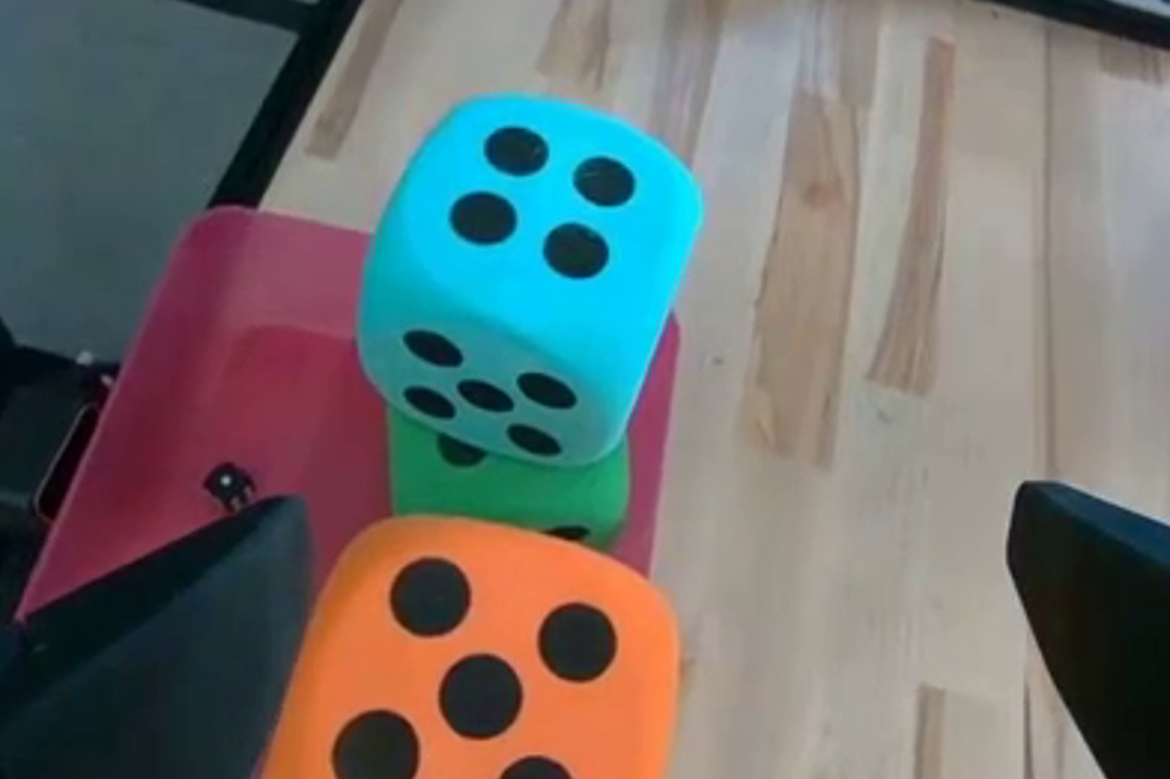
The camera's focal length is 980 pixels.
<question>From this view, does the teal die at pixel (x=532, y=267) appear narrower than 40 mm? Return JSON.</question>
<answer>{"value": false}</answer>
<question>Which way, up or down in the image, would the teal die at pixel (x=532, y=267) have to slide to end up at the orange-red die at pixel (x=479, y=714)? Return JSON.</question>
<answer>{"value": "down"}</answer>
